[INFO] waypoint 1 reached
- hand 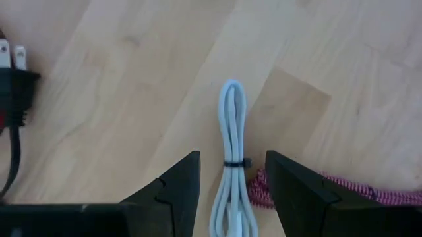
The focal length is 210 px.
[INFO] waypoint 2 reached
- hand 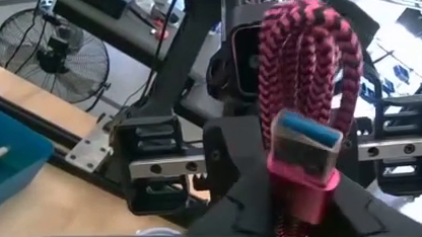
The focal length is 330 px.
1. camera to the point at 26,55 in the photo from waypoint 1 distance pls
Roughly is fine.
Around 15 cm
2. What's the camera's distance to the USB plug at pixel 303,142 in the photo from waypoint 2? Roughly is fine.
Around 7 cm
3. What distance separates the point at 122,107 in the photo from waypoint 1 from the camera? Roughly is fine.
Around 15 cm
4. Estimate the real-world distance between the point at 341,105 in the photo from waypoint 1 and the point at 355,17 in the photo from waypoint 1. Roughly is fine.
Around 7 cm
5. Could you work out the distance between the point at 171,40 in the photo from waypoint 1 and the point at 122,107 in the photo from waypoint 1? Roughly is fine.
Around 6 cm
